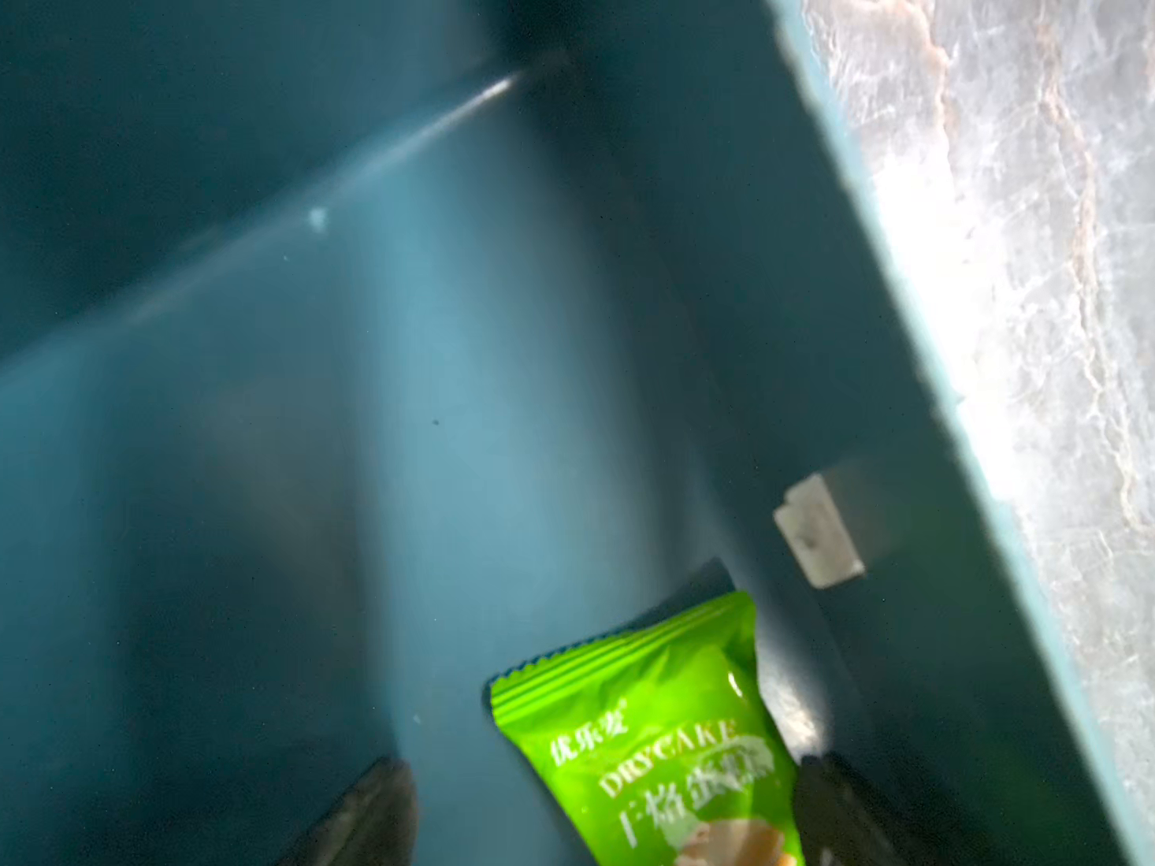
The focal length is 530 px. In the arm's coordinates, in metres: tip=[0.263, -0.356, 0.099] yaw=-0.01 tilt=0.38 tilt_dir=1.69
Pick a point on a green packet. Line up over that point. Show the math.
Green packet: at (670, 761)
Where the gripper would land: (607, 740)
Error right in the picture ≈ 0.012 m
Error up in the picture ≈ -0.004 m
Picture right, in the arm's axes = (cos(yaw), sin(yaw)) = (cos(-0.01), sin(-0.01)) = (1.000, -0.010)
Picture up, in the arm's axes = (-sin(yaw), cos(yaw)) = (0.010, 1.000)
Move = error right * picture right + error up * picture up = 0.012 * (1.000, -0.010) + (-0.004) * (0.010, 1.000) = (0.012, -0.004) m
New position = tip + move = (0.263, -0.356) + (0.012, -0.004) = (0.275, -0.360) m
Distance to move = sqrt(0.012^2 + (-0.004)^2) = 0.013 m
Lined up before moving (within 0.02 m)? 0.013 < 0.02, so yes
